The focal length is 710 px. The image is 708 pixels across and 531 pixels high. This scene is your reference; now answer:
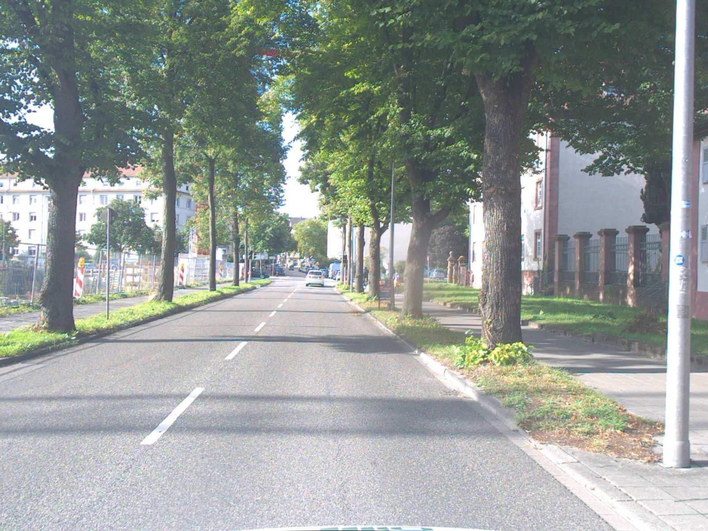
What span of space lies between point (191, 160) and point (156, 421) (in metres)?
31.5

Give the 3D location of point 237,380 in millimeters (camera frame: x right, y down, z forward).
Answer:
(-1641, 1548, 10042)

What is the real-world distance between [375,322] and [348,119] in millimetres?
9843

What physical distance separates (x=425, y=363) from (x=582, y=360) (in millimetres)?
2707

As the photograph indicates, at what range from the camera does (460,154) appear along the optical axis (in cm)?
1985

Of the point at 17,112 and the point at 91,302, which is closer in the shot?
the point at 17,112

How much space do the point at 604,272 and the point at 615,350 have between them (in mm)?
24221

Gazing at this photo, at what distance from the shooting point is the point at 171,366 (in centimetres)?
1147

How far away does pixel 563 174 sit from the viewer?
46.6 meters

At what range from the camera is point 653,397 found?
8.92 metres

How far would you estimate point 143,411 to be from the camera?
25.7 ft

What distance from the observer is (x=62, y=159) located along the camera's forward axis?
14.6 meters

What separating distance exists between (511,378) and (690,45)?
508 centimetres

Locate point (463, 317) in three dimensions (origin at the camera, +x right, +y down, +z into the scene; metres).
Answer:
(3.81, 1.73, 24.84)

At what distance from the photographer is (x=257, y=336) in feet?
56.4

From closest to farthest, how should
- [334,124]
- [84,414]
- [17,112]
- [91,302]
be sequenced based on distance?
[84,414], [17,112], [91,302], [334,124]

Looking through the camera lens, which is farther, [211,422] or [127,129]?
[127,129]

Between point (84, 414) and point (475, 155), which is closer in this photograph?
point (84, 414)

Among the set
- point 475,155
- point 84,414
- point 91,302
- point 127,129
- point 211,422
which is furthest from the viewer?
point 91,302

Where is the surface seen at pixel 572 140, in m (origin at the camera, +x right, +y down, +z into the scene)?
(7.02, -3.84, 23.06)

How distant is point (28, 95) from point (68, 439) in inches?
479

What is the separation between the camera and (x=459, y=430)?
729cm

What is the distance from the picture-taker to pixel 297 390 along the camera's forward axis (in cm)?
939
